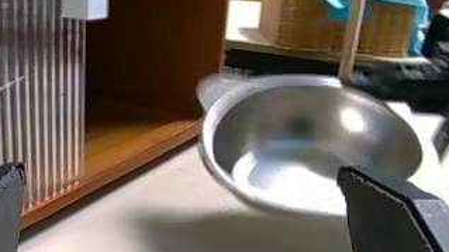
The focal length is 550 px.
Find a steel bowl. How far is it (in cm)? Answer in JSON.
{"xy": [277, 133], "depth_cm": 38.4}
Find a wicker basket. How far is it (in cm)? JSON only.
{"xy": [296, 23], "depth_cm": 118.0}
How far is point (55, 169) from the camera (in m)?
0.364
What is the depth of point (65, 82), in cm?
35.4
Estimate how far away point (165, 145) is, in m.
0.482
